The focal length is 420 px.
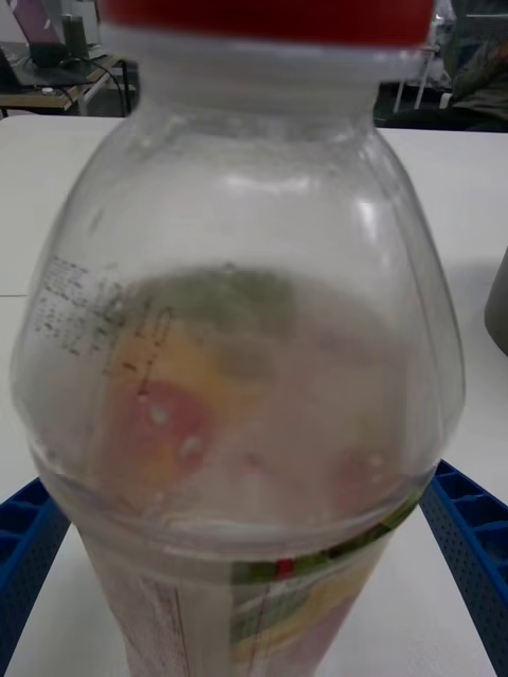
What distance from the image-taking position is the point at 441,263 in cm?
40.7

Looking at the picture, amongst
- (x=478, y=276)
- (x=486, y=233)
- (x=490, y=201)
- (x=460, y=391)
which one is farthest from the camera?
(x=490, y=201)

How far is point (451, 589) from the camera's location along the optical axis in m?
0.179

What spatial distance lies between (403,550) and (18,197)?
0.513 meters

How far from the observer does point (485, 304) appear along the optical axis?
35.9 cm

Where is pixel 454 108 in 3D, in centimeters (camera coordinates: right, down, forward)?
(115.8, -133.3, 236.2)

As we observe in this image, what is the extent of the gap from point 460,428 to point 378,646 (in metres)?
0.134

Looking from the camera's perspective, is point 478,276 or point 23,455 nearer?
point 23,455

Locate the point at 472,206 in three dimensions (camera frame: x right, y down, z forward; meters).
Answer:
(0.288, -0.175, 0.540)

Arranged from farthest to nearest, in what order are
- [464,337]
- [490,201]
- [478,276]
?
[490,201]
[478,276]
[464,337]

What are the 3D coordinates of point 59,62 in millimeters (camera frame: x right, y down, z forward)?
(-785, -1133, 1678)

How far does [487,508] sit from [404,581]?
89mm

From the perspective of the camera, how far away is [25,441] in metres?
0.224

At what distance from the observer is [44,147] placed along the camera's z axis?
2.041 ft

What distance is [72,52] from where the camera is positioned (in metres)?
1.760

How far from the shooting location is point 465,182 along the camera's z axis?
2.024ft

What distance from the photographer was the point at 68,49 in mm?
1752

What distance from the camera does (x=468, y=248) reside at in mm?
444

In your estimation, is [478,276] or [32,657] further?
[478,276]

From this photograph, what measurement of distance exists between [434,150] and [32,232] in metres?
0.696

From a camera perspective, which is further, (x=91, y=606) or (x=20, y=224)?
(x=20, y=224)

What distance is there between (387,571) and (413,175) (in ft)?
1.961
